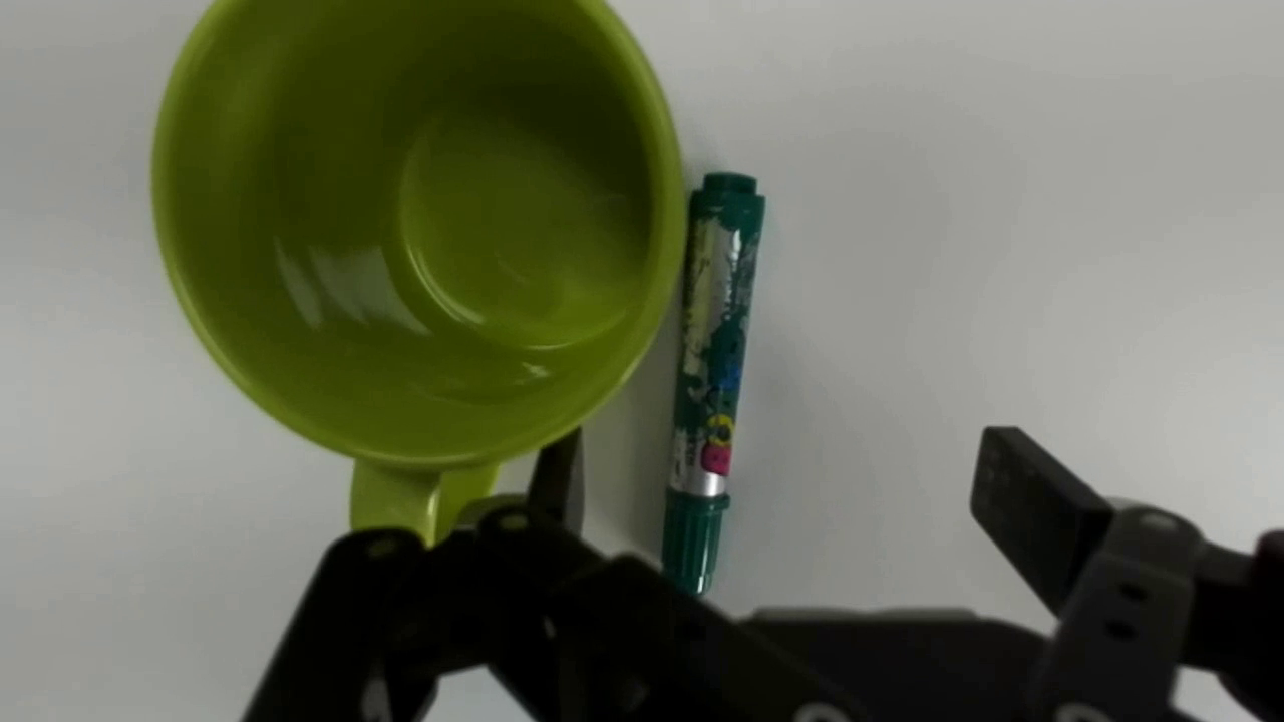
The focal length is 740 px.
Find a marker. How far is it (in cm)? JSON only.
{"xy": [714, 340], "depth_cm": 19.6}
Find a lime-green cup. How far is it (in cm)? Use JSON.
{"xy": [432, 240], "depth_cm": 20.4}
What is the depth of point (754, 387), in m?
0.214
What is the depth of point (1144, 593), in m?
0.092
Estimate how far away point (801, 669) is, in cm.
7.7
